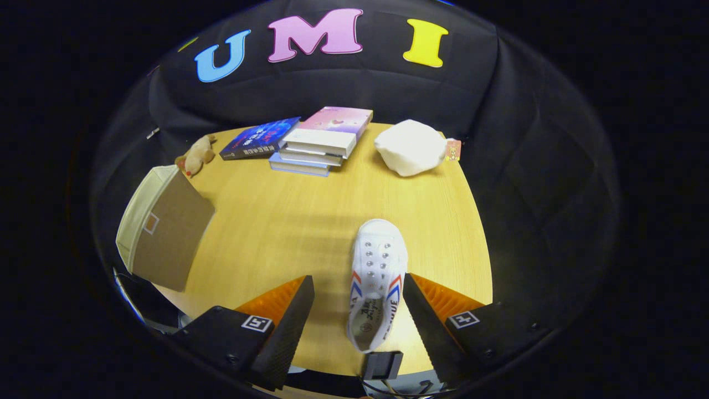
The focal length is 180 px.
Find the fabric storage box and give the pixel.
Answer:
(160, 227)

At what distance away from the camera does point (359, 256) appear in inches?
10.13

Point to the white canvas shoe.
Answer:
(377, 277)

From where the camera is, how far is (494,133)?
574 millimetres

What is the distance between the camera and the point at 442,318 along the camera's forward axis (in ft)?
0.24

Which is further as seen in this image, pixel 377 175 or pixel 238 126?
pixel 238 126

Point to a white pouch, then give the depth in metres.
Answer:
(409, 146), 0.362 metres

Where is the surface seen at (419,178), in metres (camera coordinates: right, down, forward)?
(0.148, -0.080, 0.432)

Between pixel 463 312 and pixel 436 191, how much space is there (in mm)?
371

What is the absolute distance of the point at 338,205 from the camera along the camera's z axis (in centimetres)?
37.6

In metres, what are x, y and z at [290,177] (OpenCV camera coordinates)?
(-0.173, -0.084, 0.429)

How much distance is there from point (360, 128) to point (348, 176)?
143 mm

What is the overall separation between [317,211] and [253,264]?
0.588 ft

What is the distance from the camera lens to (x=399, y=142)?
0.37 m

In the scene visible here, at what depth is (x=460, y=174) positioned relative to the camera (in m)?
0.45

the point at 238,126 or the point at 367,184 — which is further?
the point at 238,126

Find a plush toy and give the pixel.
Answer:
(194, 155)

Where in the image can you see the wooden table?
(277,227)

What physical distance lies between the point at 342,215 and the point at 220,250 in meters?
0.29

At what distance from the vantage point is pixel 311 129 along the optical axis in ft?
1.32

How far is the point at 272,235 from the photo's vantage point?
328 millimetres
